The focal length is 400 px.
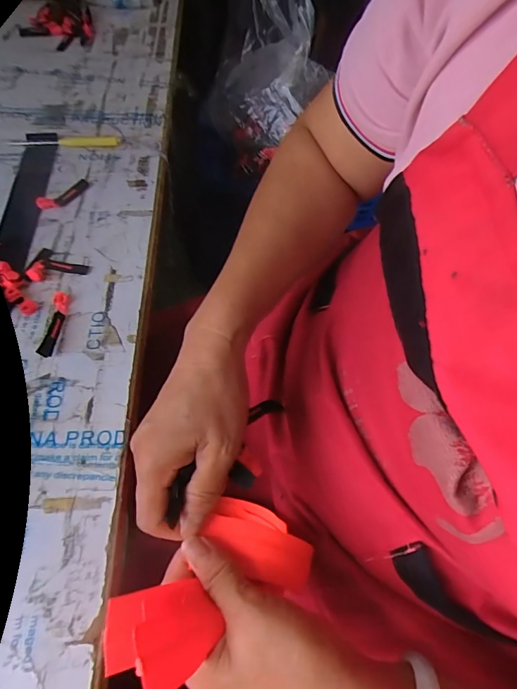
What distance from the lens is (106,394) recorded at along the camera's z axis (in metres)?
0.350

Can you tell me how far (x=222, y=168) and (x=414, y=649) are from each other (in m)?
0.734

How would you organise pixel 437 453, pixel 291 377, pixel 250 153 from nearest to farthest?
pixel 437 453, pixel 291 377, pixel 250 153

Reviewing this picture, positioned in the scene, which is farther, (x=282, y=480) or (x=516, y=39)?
(x=282, y=480)

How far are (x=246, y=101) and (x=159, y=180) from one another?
30.5cm

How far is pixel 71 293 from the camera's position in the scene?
401mm

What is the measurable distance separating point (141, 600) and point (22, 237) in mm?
389

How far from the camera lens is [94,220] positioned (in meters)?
0.453

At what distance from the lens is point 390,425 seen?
0.250 m

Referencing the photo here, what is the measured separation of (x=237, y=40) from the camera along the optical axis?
0.835 m

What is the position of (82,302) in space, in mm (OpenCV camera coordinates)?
(-175, -42, 395)

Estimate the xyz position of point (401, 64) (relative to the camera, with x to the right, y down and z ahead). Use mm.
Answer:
(75, -148, 210)

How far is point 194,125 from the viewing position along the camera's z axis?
81.4 cm

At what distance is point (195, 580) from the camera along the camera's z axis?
9.40 inches

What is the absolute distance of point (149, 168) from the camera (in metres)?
0.496

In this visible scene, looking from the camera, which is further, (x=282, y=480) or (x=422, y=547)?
(x=282, y=480)

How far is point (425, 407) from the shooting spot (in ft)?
0.718

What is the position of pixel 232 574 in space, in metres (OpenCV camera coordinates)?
(-0.015, 0.135, 0.233)

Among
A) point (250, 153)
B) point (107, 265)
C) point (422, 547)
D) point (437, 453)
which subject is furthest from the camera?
point (250, 153)

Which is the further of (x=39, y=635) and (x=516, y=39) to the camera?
(x=39, y=635)

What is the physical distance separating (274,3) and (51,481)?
2.915ft

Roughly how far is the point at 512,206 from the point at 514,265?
0.076 feet

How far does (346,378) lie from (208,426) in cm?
11.0
